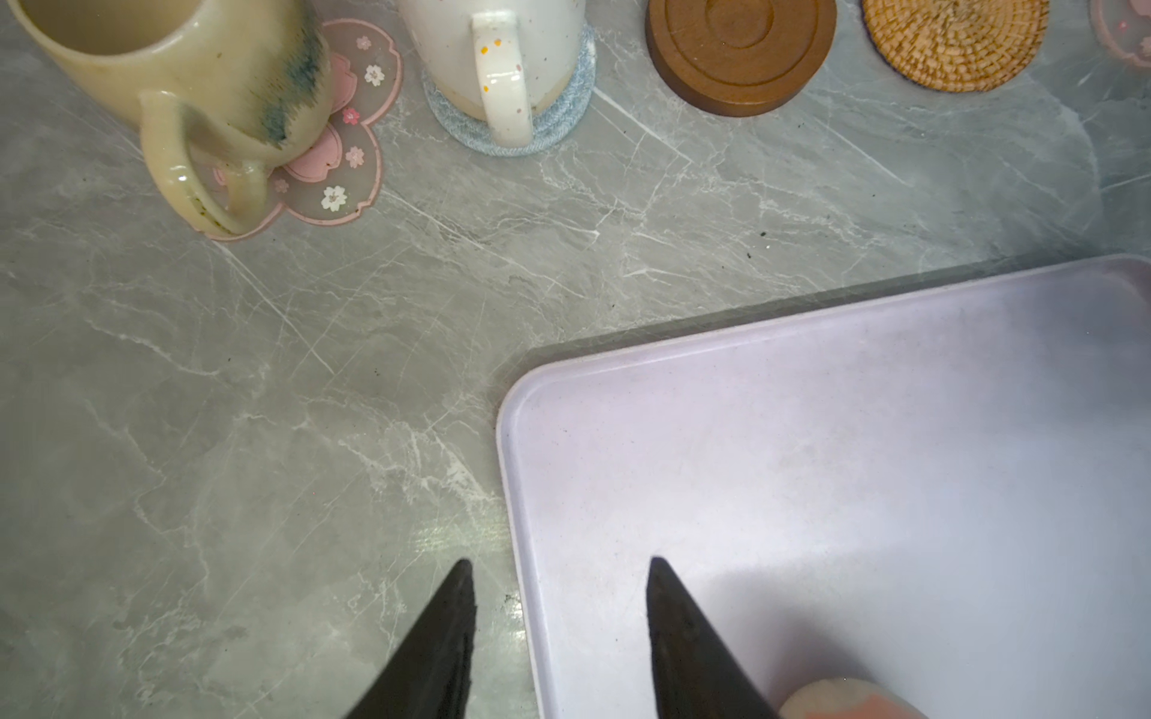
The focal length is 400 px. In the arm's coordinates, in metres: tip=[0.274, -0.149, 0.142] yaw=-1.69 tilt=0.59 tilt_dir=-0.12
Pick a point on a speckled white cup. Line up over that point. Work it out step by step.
Speckled white cup: at (499, 49)
Going straight down, the gripper lands at: (556, 482)
Gap right in the image: about -0.021 m
Gap up in the image: about 0.159 m
Image right, in the arm's axes = (cos(yaw), sin(yaw)) = (cos(-1.69), sin(-1.69)) = (-0.119, -0.993)
Image up, in the arm's axes = (-sin(yaw), cos(yaw)) = (0.993, -0.119)
Move = gap right * image right + gap up * image up = -0.021 * (-0.119, -0.993) + 0.159 * (0.993, -0.119) = (0.160, 0.002) m
Goal = tip + move = (0.274, -0.149) + (0.160, 0.002) = (0.434, -0.147) m
Length of the move = sqrt(0.160^2 + 0.002^2) = 0.160 m
Lined up already (within 0.02 m)? 0.160 >= 0.02, so no
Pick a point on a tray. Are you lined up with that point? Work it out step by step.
Tray: at (808, 467)
Going straight down, the gripper lands at: (556, 482)
Gap right in the image: about 0.139 m
Gap up in the image: about 0.008 m
Image right, in the arm's axes = (cos(yaw), sin(yaw)) = (cos(-1.69), sin(-1.69)) = (-0.119, -0.993)
Image up, in the arm's axes = (-sin(yaw), cos(yaw)) = (0.993, -0.119)
Move = gap right * image right + gap up * image up = 0.139 * (-0.119, -0.993) + 0.008 * (0.993, -0.119) = (-0.009, -0.139) m
Goal = tip + move = (0.274, -0.149) + (-0.009, -0.139) = (0.265, -0.288) m
Length of the move = sqrt((-0.009)^2 + (-0.139)^2) = 0.139 m
Lined up (within 0.02 m)? 0.139 >= 0.02, so no
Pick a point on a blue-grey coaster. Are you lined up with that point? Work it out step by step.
Blue-grey coaster: at (560, 117)
Going straight down, the gripper lands at: (556, 482)
Gap right in the image: about 0.003 m
Gap up in the image: about 0.196 m
Image right, in the arm's axes = (cos(yaw), sin(yaw)) = (cos(-1.69), sin(-1.69)) = (-0.119, -0.993)
Image up, in the arm's axes = (-sin(yaw), cos(yaw)) = (0.993, -0.119)
Move = gap right * image right + gap up * image up = 0.003 * (-0.119, -0.993) + 0.196 * (0.993, -0.119) = (0.194, -0.026) m
Goal = tip + move = (0.274, -0.149) + (0.194, -0.026) = (0.468, -0.175) m
Length of the move = sqrt(0.194^2 + (-0.026)^2) = 0.196 m
Lined up (within 0.02 m)? 0.196 >= 0.02, so no
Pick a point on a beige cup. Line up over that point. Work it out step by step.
Beige cup: at (186, 62)
Going straight down, the gripper lands at: (556, 482)
Gap right in the image: about -0.142 m
Gap up in the image: about 0.161 m
Image right, in the arm's axes = (cos(yaw), sin(yaw)) = (cos(-1.69), sin(-1.69)) = (-0.119, -0.993)
Image up, in the arm's axes = (-sin(yaw), cos(yaw)) = (0.993, -0.119)
Move = gap right * image right + gap up * image up = -0.142 * (-0.119, -0.993) + 0.161 * (0.993, -0.119) = (0.177, 0.122) m
Goal = tip + move = (0.274, -0.149) + (0.177, 0.122) = (0.451, -0.027) m
Length of the move = sqrt(0.177^2 + 0.122^2) = 0.215 m
Lined up already (within 0.02 m)? 0.215 >= 0.02, so no
